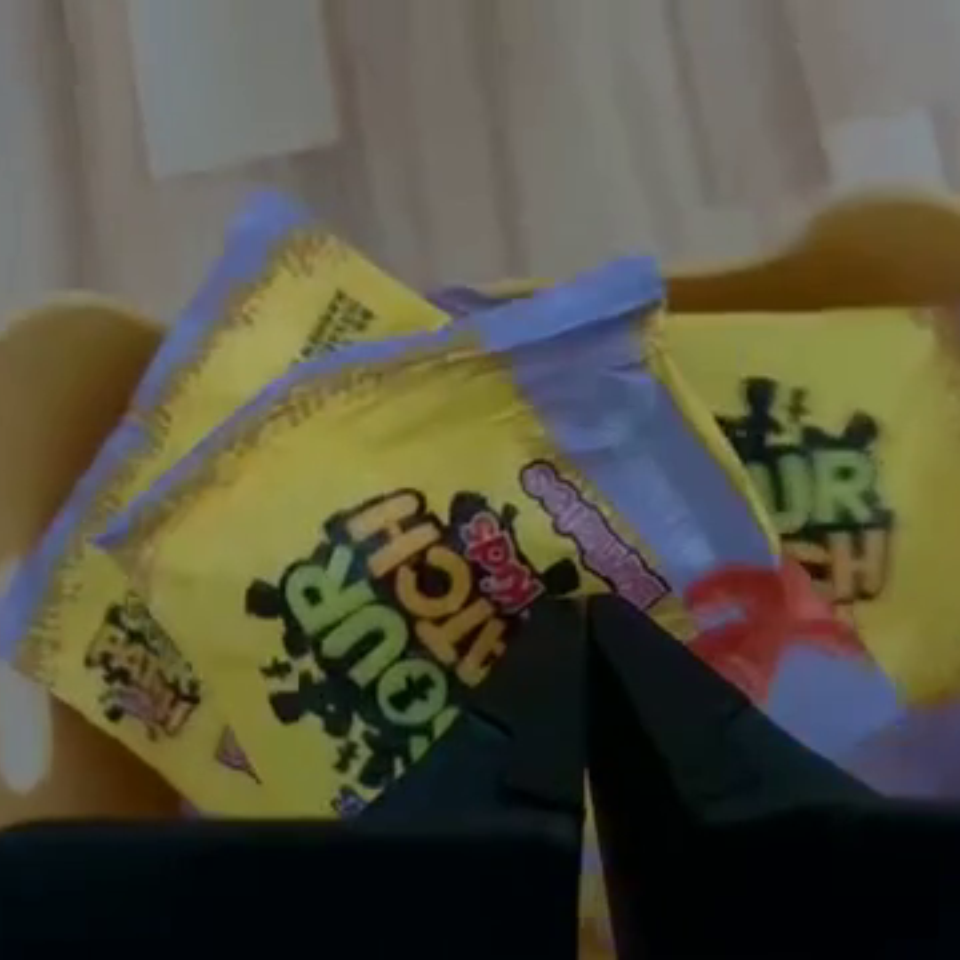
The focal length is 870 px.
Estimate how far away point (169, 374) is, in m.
0.12
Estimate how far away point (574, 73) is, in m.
0.18
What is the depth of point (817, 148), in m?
0.18
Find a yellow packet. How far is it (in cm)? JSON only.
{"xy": [473, 468], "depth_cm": 10.8}
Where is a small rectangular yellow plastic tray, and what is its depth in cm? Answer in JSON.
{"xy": [900, 249], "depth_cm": 11.7}
